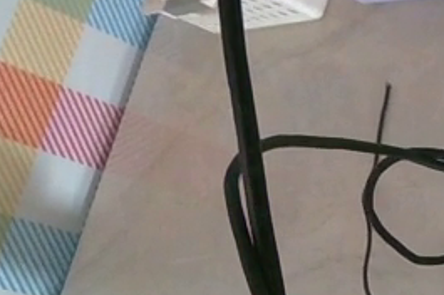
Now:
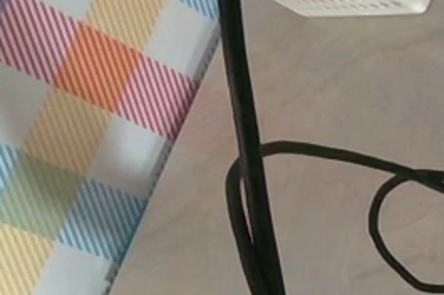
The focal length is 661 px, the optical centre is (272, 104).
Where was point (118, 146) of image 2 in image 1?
[45, 182]
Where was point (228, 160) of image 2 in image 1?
[152, 183]
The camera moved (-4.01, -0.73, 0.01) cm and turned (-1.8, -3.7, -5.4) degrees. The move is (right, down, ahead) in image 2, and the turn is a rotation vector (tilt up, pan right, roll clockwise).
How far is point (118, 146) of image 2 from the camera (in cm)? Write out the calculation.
In image 1: (45, 182)
Lens distortion: small
Without the rotation = (45, 182) rotated by (1.8, 3.7, 5.4) degrees = (87, 140)
Parallax in x = 87 - 118 = -31 px
Pixels from centre = 87 - 272 = -185 px
Depth = (focal length × move right - pixels from centre × move ahead) / parallax = (661 × (-4.01) - (-185) × 0.01) / (-31) = (-2650.61 - (-1.85)) / (-31) = -2648.76 / (-31) = 85.4 cm
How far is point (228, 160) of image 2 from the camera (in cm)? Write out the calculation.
In image 1: (152, 183)
Lens distortion: small
Without the rotation = (152, 183) rotated by (1.8, 3.7, 5.4) degrees = (190, 152)
Parallax in x = 190 - 228 = -38 px
Pixels from centre = 190 - 272 = -82 px
Depth = (focal length × move right - pixels from centre × move ahead) / parallax = (661 × (-4.01) - (-82) × 0.01) / (-38) = (-2650.61 - (-0.82)) / (-38) = -2649.79 / (-38) = 69.7 cm
